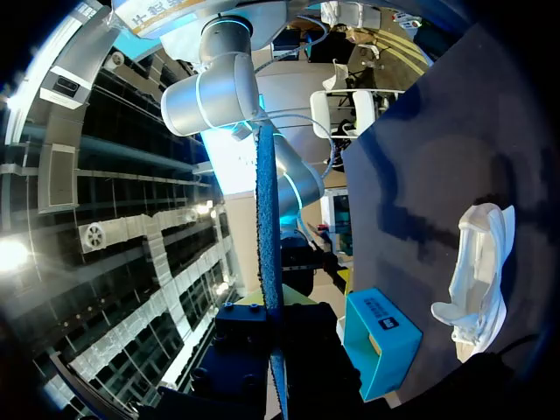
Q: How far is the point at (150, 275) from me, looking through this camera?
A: approx. 428.8 cm
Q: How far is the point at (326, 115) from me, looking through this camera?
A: approx. 138.6 cm
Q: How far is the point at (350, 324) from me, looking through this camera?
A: approx. 68.6 cm
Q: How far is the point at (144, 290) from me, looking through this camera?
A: approx. 387.5 cm
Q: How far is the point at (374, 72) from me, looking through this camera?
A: approx. 126.9 cm
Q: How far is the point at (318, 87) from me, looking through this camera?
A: approx. 189.1 cm
